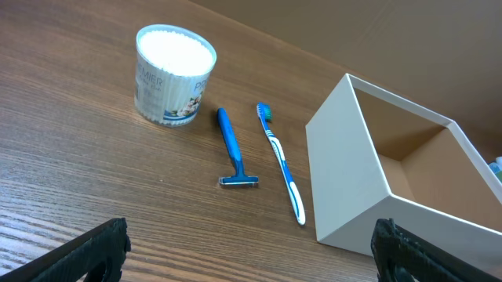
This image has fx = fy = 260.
Question: If a tool sweeps the round white-lidded jar located at (173, 74) leftward in the camera image, does the round white-lidded jar located at (173, 74) get closer to the blue-and-white toothbrush located at (281, 162)?
Answer: No.

Question: After releasing the round white-lidded jar located at (173, 74), which way in the camera image should the wrist move to get to the blue-and-white toothbrush located at (281, 162), right or left?
Answer: Right.

